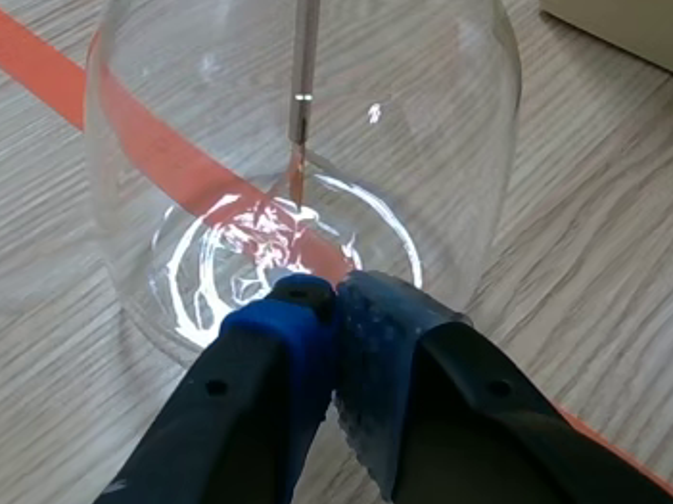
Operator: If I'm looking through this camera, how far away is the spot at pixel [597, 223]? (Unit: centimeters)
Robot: 22.6 cm
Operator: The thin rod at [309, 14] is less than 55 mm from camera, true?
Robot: no
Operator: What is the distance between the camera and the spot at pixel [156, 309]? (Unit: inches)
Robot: 6.4 in
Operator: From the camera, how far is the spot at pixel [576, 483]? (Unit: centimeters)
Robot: 7.4 cm
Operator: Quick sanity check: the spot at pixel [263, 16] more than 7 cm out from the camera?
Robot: yes
